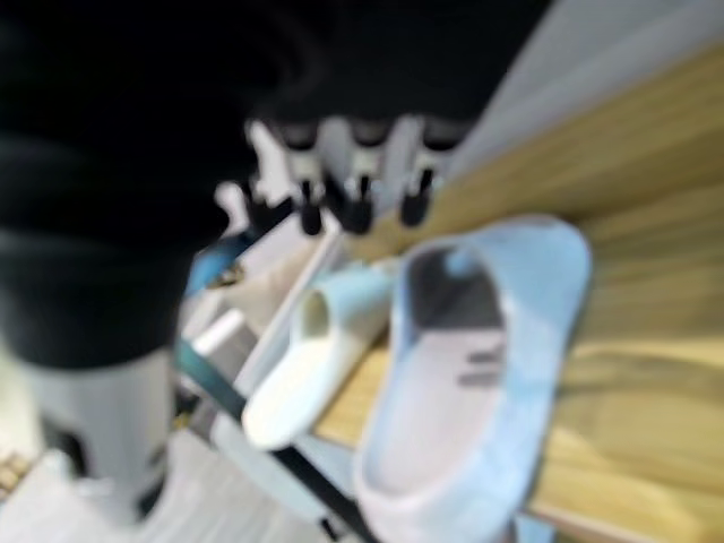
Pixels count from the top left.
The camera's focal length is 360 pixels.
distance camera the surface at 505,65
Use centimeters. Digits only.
7.6

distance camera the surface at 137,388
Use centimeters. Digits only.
7.3

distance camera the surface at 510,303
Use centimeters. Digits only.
15.0

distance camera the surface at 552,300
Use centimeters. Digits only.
16.7

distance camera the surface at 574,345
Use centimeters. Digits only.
17.1

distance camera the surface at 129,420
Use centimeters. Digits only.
7.5

